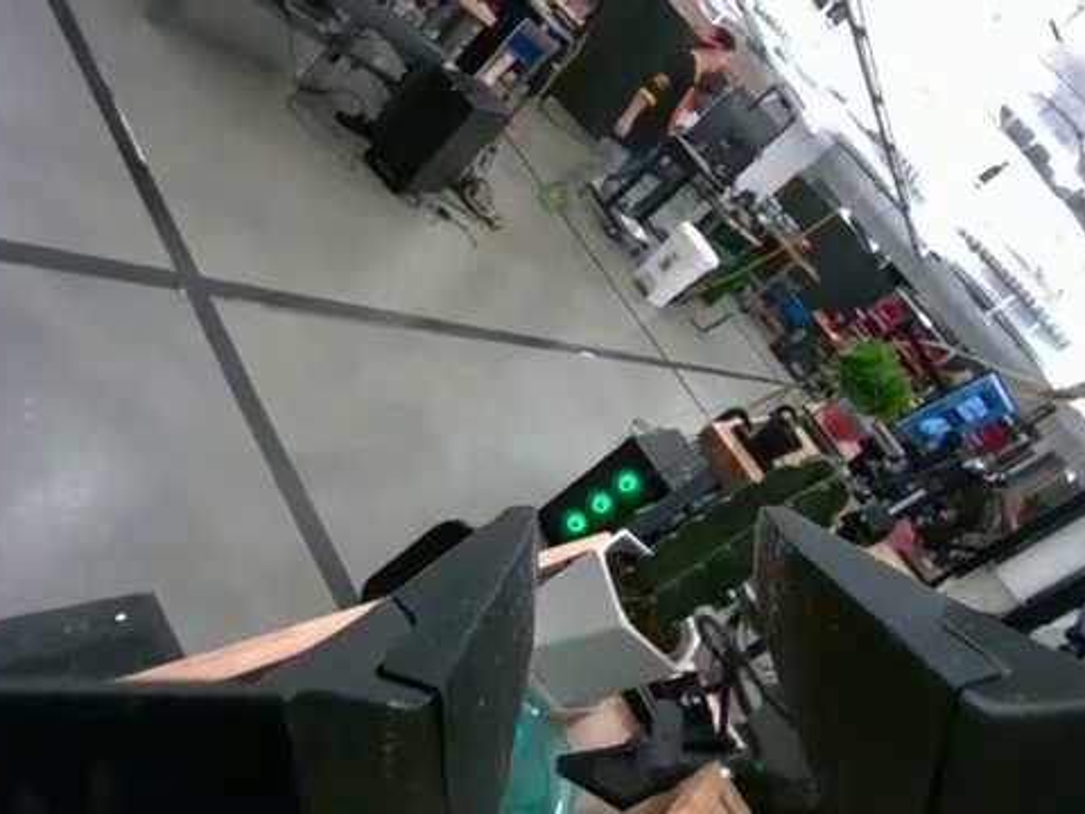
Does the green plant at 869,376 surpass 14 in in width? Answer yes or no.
no
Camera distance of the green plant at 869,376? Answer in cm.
around 187.2 cm
